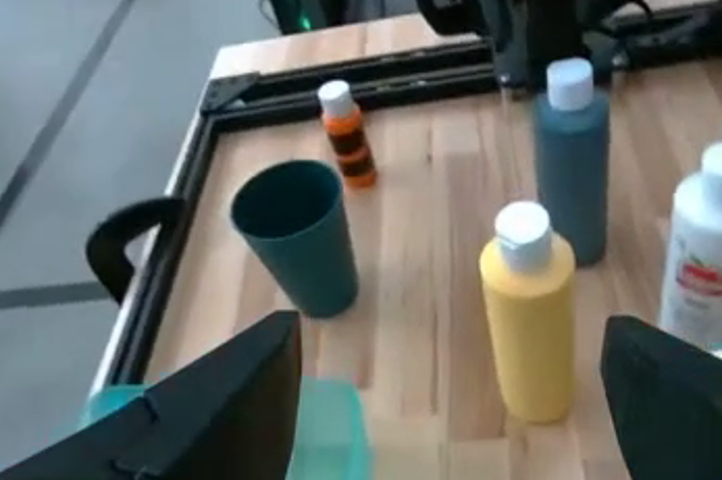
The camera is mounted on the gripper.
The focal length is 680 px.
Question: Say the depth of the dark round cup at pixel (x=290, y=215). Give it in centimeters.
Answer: Its depth is about 52.5 cm.

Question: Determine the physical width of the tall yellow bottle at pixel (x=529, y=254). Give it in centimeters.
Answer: Just about 4.6 cm.

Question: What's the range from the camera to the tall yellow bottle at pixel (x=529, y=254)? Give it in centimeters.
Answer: 33.3 cm from the camera.

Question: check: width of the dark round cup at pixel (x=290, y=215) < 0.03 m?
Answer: no

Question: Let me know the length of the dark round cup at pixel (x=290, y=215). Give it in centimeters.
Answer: around 11.6 cm

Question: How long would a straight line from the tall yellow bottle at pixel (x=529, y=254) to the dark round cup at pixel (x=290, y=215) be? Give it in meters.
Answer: Just about 0.245 m.

